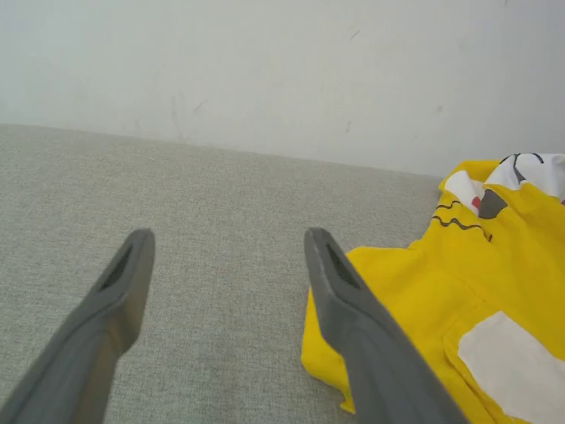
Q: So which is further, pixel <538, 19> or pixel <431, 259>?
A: Pixel <538, 19>.
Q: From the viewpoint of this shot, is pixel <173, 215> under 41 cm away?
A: Yes.
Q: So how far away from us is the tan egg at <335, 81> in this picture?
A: I can't tell, because I don't see any tan egg.
